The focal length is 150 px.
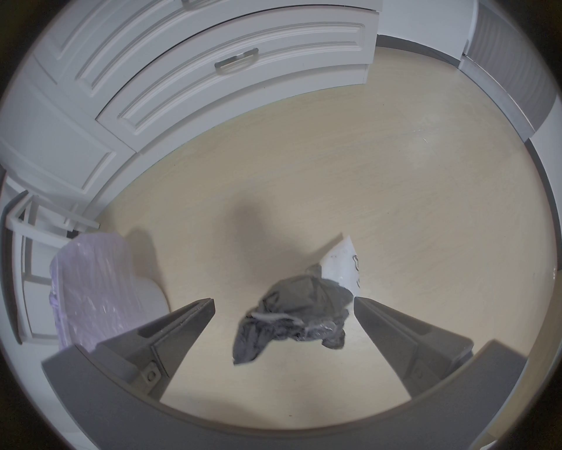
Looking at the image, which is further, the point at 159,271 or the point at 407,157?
the point at 159,271

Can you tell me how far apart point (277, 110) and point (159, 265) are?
1.724ft

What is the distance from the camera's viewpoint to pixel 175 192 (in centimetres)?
36.2

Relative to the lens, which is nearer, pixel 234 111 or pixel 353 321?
pixel 353 321

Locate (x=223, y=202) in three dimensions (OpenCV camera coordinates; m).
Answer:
(-0.124, -0.051, 0.320)

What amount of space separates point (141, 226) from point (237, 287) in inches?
14.76

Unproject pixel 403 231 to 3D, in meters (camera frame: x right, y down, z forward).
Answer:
(0.229, 0.012, 0.236)

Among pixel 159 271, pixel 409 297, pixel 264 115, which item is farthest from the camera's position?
pixel 264 115

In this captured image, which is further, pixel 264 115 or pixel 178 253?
pixel 264 115

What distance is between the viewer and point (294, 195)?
293 mm

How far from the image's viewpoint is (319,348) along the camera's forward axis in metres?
0.211

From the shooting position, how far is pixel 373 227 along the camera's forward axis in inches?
9.81

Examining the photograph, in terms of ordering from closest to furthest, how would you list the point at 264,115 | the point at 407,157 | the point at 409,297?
the point at 409,297 < the point at 407,157 < the point at 264,115

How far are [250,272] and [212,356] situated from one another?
202 mm

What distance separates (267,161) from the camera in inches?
12.91

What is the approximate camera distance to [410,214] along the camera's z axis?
240 mm

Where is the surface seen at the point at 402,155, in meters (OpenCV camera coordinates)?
(0.283, -0.161, 0.274)

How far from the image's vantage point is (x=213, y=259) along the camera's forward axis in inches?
11.36

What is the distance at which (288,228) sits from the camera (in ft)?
0.912

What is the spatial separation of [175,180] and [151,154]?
0.169 m

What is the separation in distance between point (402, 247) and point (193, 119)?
0.601 m

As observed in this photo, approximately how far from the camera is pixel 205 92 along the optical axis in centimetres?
28.6

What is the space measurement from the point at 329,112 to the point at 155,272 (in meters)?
0.619
